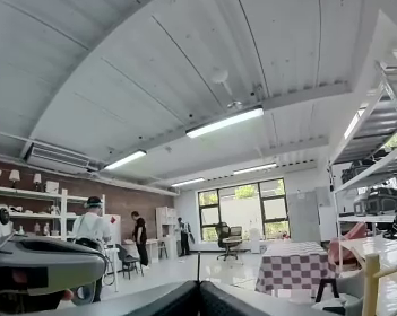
1. Identify the one closer to the camera: the point at [302, 296] or the point at [327, 245].
The point at [302, 296]
2. Measured from the camera, is the point at [153, 231] farther than the point at [143, 121]? True or false?
True
3. So how far away from us is the point at [154, 222] in this picture? A rough figure will do. Don't use digits.
Five hundred forty-nine centimetres
4. Find the distance between the point at [288, 230] and the camera. A rough figure will do. Don't use digits.
Four hundred seventy-one centimetres
